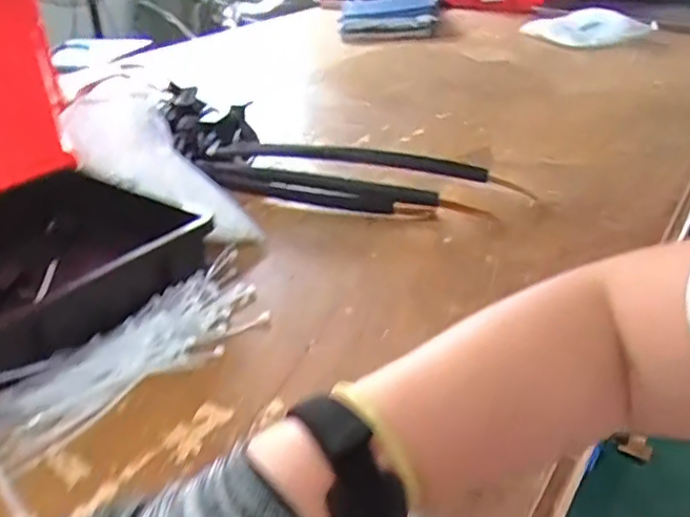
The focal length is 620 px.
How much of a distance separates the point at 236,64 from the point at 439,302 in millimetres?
1330

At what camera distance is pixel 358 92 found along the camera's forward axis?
4.071ft

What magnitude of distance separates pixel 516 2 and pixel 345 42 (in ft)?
1.482

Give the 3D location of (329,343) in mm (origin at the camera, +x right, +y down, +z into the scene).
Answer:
(-13, 70, 517)

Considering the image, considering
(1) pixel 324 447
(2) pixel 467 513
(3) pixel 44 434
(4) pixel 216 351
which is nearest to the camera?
(1) pixel 324 447

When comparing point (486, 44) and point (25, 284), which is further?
point (486, 44)

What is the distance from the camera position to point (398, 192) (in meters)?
0.682

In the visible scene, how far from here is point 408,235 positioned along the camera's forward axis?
0.663m

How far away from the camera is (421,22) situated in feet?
4.703

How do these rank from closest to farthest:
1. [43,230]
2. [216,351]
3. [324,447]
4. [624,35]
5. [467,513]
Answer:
[324,447]
[467,513]
[216,351]
[43,230]
[624,35]

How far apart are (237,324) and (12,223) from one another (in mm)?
342

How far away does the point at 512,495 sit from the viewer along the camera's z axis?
348 mm

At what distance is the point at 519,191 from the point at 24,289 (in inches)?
20.17

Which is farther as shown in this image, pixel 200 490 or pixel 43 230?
pixel 43 230

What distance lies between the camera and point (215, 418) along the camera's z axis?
0.450 meters

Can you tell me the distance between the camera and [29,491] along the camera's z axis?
396 mm

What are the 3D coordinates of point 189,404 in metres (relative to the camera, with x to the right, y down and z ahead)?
(-0.114, 0.107, 0.458)

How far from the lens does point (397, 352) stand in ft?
1.644

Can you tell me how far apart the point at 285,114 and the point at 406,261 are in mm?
1232

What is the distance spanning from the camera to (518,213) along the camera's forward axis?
684mm

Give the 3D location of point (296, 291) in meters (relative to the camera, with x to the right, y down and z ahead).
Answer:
(-0.045, 0.031, 0.579)

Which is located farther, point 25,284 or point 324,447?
point 25,284

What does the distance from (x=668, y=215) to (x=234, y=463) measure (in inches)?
24.08
